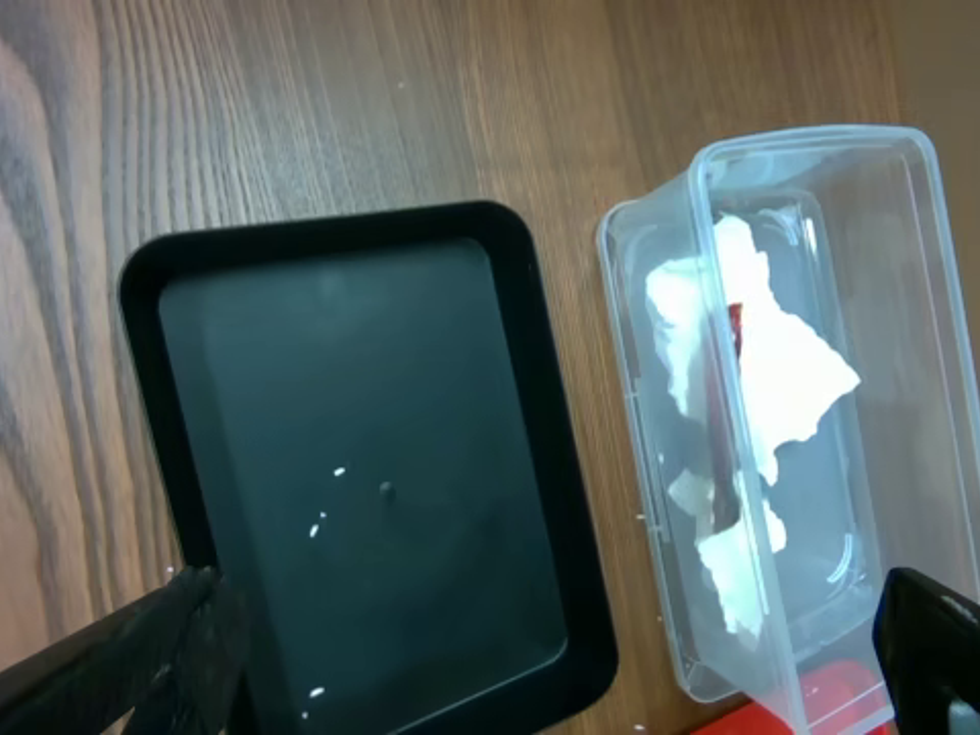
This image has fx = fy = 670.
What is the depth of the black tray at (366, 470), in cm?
32.8
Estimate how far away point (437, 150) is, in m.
0.369
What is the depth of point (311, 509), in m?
0.330
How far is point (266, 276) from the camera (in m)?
0.325
